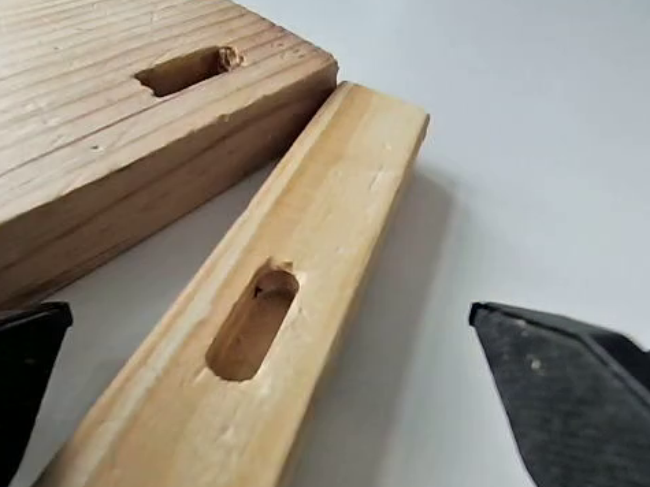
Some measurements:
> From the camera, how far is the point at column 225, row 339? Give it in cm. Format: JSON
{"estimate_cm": 8.3}
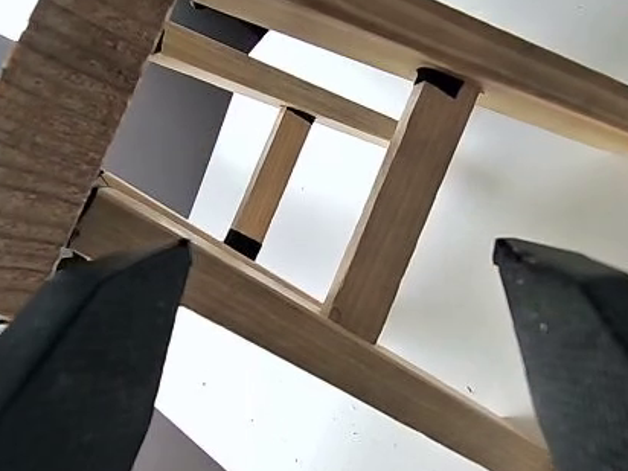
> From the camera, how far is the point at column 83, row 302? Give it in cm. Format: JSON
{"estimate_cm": 6.8}
